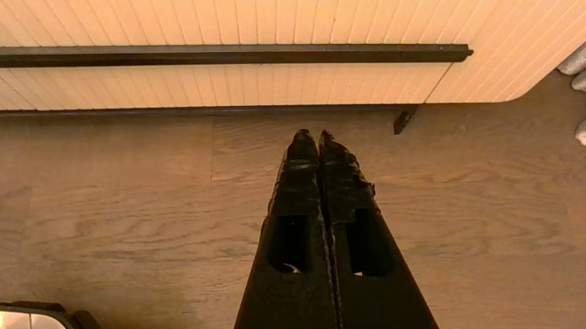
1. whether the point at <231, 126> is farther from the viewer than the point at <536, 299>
yes
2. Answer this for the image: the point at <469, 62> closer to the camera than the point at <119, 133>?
yes
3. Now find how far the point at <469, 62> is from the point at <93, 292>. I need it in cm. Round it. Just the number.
71
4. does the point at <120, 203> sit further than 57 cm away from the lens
yes
